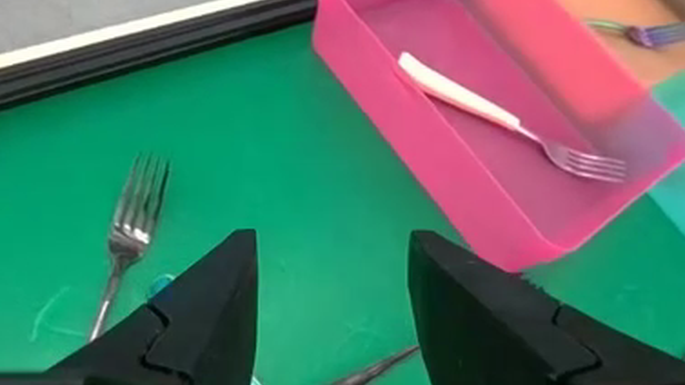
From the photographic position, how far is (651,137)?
18.90 inches

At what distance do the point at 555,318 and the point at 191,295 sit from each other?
0.045m

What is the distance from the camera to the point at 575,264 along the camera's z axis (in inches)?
17.95

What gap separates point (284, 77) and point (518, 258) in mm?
209

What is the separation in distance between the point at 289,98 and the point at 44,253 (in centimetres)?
20.2

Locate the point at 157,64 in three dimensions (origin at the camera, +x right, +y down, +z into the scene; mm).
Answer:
(-134, -92, 408)

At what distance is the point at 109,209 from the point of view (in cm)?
34.9

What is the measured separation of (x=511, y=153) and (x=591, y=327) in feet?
1.407

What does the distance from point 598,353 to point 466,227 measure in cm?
35.8

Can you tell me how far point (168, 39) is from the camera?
1.333 feet

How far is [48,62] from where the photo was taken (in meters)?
0.363

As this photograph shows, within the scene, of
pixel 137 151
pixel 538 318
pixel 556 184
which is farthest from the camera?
pixel 556 184

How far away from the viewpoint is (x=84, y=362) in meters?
0.060

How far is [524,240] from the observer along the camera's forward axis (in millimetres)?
379

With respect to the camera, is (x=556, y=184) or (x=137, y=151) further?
(x=556, y=184)

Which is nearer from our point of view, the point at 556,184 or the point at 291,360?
the point at 291,360

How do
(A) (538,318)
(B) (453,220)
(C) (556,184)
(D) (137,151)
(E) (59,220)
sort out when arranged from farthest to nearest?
(C) (556,184), (B) (453,220), (D) (137,151), (E) (59,220), (A) (538,318)

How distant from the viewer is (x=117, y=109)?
1.253 feet

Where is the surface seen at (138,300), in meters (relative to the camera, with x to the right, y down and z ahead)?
(-0.117, 0.062, 0.332)

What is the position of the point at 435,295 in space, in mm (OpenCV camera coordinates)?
(14, 16, 94)

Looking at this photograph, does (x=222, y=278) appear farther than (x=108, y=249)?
No

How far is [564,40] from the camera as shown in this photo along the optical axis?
503 mm

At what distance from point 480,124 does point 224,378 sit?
17.35 inches
